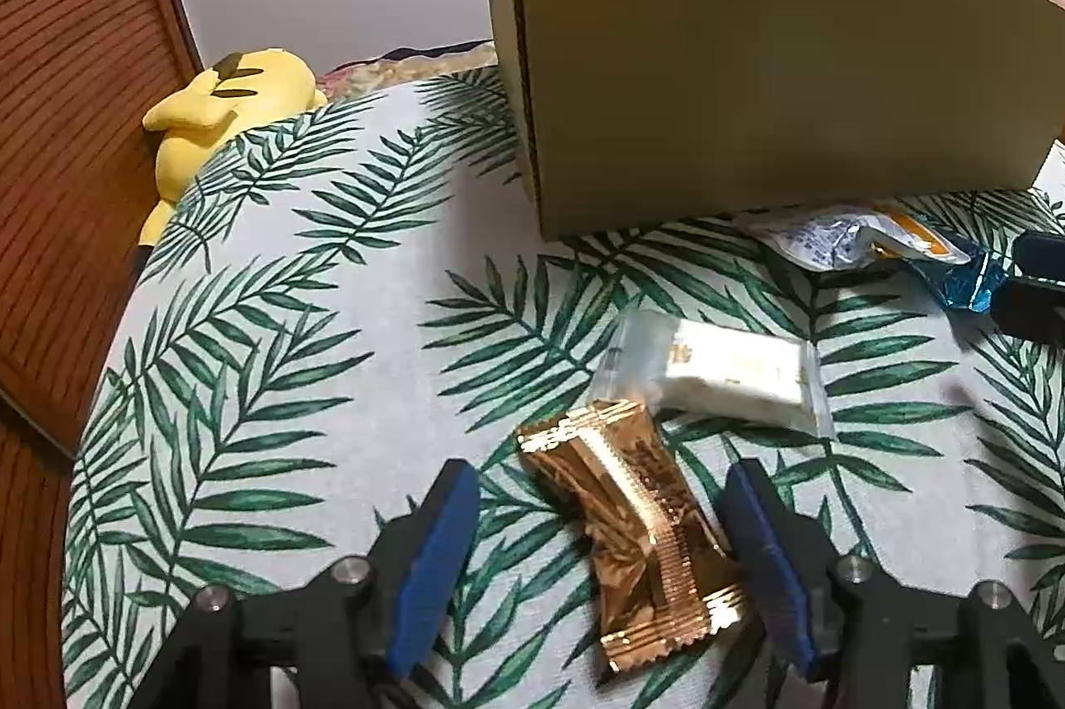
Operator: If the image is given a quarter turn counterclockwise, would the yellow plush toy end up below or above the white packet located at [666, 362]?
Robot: Below
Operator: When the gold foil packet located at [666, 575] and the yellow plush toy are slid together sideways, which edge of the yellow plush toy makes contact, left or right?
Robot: Right
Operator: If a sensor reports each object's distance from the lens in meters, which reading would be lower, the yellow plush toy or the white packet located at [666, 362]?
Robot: The white packet
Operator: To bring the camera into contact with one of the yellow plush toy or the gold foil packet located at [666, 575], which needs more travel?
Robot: The yellow plush toy
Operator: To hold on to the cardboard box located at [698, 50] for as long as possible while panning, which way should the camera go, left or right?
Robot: Right
